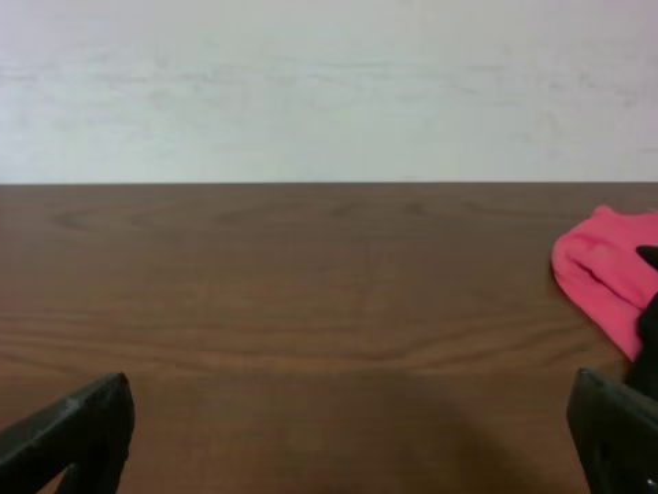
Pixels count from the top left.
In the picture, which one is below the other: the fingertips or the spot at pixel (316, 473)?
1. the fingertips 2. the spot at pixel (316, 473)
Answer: 2
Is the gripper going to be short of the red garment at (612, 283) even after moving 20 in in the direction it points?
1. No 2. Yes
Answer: 1
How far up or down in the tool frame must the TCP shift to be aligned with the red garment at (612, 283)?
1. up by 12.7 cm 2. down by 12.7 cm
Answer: 2
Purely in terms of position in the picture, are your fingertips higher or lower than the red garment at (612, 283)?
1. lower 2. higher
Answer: 1
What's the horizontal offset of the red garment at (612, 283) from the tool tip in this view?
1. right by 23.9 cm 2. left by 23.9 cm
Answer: 1
